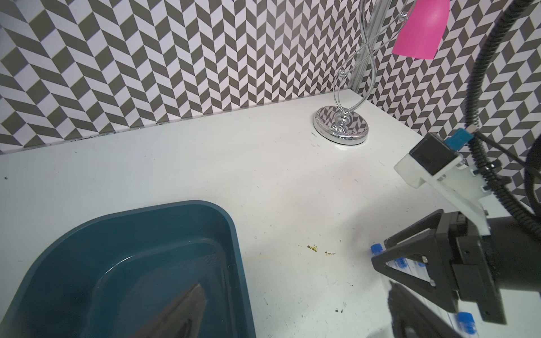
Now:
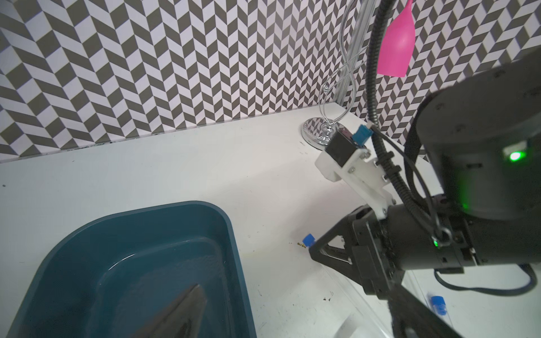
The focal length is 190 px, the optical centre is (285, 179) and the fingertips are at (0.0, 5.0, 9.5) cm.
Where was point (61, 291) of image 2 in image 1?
[54, 295]
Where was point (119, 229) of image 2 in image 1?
[116, 229]
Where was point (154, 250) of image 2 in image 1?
[154, 251]
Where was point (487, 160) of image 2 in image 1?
out of view
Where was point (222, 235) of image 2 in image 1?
[224, 236]
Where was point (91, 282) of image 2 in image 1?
[87, 285]
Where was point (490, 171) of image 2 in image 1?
out of view
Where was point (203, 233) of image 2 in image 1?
[205, 234]
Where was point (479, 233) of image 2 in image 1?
out of view
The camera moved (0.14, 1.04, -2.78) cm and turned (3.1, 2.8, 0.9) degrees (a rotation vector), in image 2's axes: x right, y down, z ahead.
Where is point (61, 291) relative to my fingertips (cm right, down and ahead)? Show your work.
Same point in image 1: (54, 295)
Lens distortion: small
With the camera's turn undone = (54, 295) rotated by (-3.1, -2.8, -0.9) degrees = (22, 322)
Disparity in x = 22 − 61 = -39 px
Pixels from centre = 22 − 285 = -263 px
Depth = (focal length × move right − pixels from centre × move ahead) / disparity = (190 × 0.14 − (-263) × (-2.78)) / (-39) = (26.6 − 731.14) / (-39) = -704.54 / (-39) = 18.1 cm
Right of the camera ≈ -21.6 cm
Down from the camera ≈ 9.9 cm
From the fingertips = (right, down, depth) − fingertips = (-21.6, 9.9, 18.1) − (0.0, 5.0, 9.5) = (-21.6, 4.9, 8.6) cm
Between the fingers? no
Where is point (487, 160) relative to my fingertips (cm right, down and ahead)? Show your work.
Same point in image 1: out of view, so can't triangulate
Depth by eye ≈ 9.2 cm
Right of the camera = (x − centre x) × depth / focal length = (487 − 285) × 9.2 / 190 = 9.8 cm
Down from the camera = (y − centre y) × depth / focal length = (160 − 179) × 9.2 / 190 = -0.9 cm
From the fingertips = (right, down, depth) − fingertips = (9.8, -0.9, 9.2) − (0.0, 5.0, 9.5) = (9.8, -5.9, -0.3) cm
Between the fingers? no
